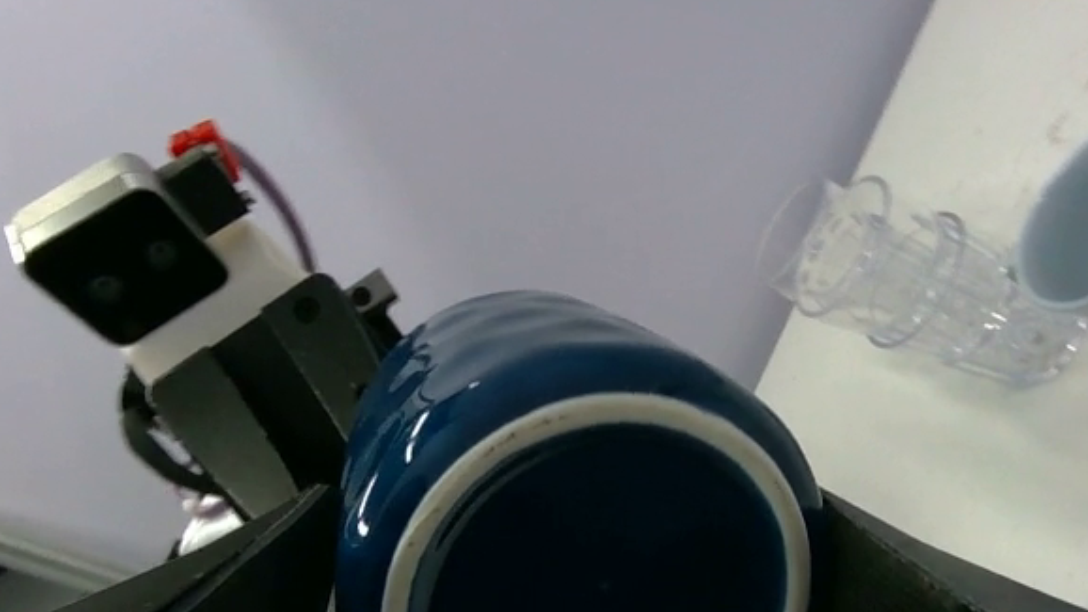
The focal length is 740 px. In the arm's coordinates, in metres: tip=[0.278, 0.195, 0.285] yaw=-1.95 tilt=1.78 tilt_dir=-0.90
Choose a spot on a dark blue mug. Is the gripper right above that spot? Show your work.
Dark blue mug: pixel (573, 556)
Where the gripper would land: right of the image
Error right in the image ≈ 0.007 m (as if seen from straight overhead; perspective puts the point's pixel left of the landing spot)
Error up in the image ≈ -0.042 m
Image right, in the arm's axes = (cos(yaw), sin(yaw)) = (cos(-1.95), sin(-1.95)) = (-0.370, -0.929)
Image up, in the arm's axes = (-sin(yaw), cos(yaw)) = (0.929, -0.370)
Move = error right * image right + error up * image up = 0.007 * (-0.370, -0.929) + (-0.042) * (0.929, -0.370) = (-0.042, 0.009) m
New position = tip + move = (0.278, 0.195) + (-0.042, 0.009) = (0.236, 0.204) m
Length of the move = sqrt((-0.042)^2 + 0.009^2) = 0.043 m
Lined up (within 0.02 m)? 0.043 >= 0.02, so no
